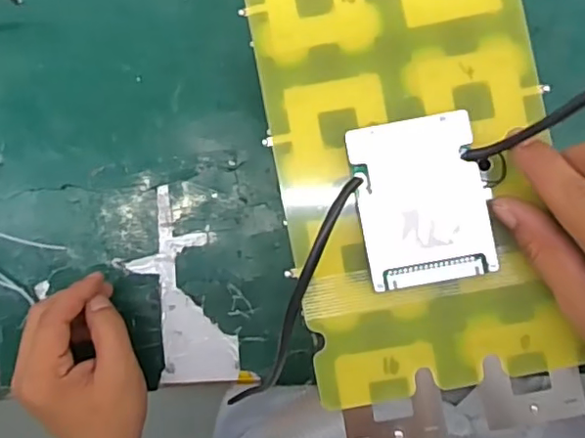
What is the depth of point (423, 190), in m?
0.286
